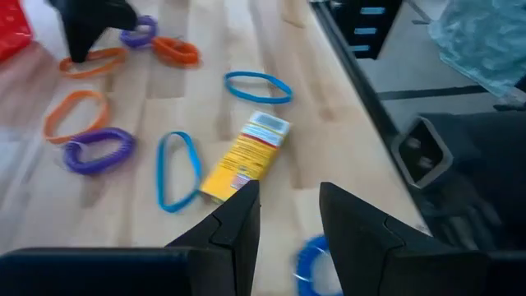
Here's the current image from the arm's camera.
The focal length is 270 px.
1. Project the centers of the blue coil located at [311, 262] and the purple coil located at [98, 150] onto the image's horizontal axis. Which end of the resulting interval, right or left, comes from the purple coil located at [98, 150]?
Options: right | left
left
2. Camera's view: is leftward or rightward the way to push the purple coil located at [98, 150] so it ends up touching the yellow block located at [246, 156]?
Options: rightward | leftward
rightward
